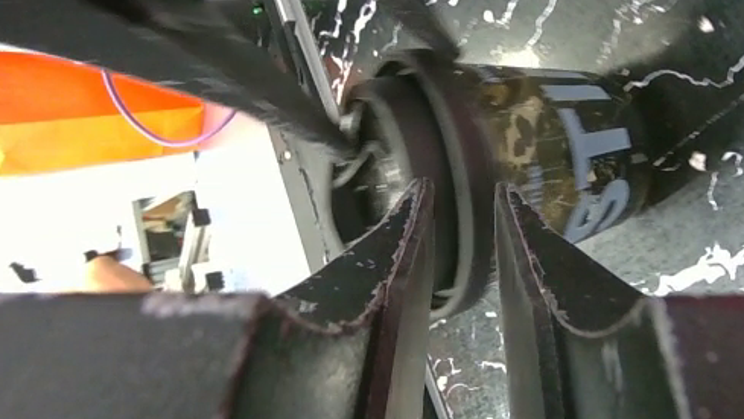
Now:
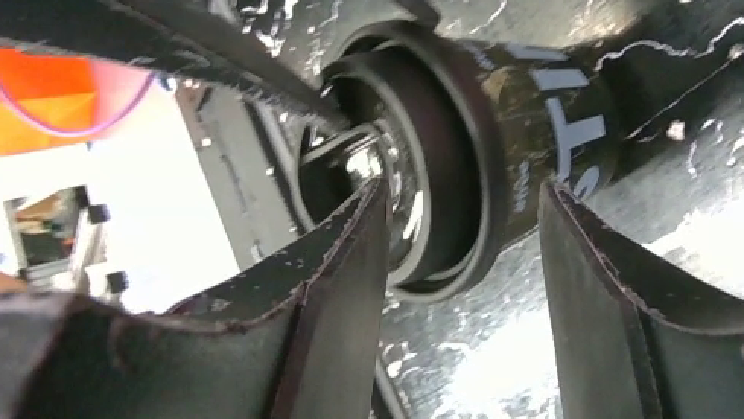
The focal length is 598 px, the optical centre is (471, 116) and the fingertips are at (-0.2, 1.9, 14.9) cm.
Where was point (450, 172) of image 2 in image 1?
[442, 194]
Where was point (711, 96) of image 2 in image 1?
[731, 127]
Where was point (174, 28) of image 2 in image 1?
[202, 56]
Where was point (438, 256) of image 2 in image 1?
[440, 272]
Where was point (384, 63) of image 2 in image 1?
[396, 89]
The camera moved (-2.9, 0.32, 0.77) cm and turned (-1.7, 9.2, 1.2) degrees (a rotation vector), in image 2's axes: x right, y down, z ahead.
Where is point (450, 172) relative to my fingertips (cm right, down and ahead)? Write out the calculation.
Match in image 1: (442, 194)
Lens distortion: small
With the camera's turn undone = (442, 194) rotated by (1.7, -9.2, -1.2) degrees = (346, 179)
Shift in x = 346 - 450 = -104 px
Pixels from centre = 346 - 471 = -125 px
Depth = (focal length * move right - pixels from centre * move ahead) / shift = (598 * (-2.9) - (-125) * 0.77) / (-104) = (-1734.2 - (-96.25)) / (-104) = -1637.95 / (-104) = 15.7 cm
Right of the camera = (x - centre x) * depth / focal length = (450 - 471) * 15.7 / 598 = -0.6 cm
Down from the camera = (y - centre y) * depth / focal length = (172 - 116) * 15.7 / 598 = 1.5 cm
From the fingertips = (right, down, depth) - fingertips = (-0.6, 1.5, 15.7) - (-0.2, 1.9, 14.9) = (-0.4, -0.4, 0.8) cm
Between the fingers? maybe
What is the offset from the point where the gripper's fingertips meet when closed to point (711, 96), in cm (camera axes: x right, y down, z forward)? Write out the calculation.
Match in image 1: (731, 127)
Lens distortion: small
With the camera's turn undone = (731, 127) rotated by (1.7, -9.2, -1.2) degrees = (623, 105)
Shift in x = 623 - 711 = -88 px
Pixels from centre = 623 - 471 = 152 px
Depth = (focal length * move right - pixels from centre * move ahead) / shift = (598 * (-2.9) - 152 * 0.77) / (-88) = (-1734.2 - 117.04) / (-88) = -1851.24 / (-88) = 21.0 cm
Right of the camera = (x - centre x) * depth / focal length = (711 - 471) * 21.0 / 598 = 8.4 cm
Down from the camera = (y - centre y) * depth / focal length = (96 - 116) * 21.0 / 598 = -0.7 cm
From the fingertips = (right, down, depth) - fingertips = (8.4, -0.7, 21.0) - (-0.2, 1.9, 14.9) = (8.6, -2.6, 6.1) cm
Between the fingers? no
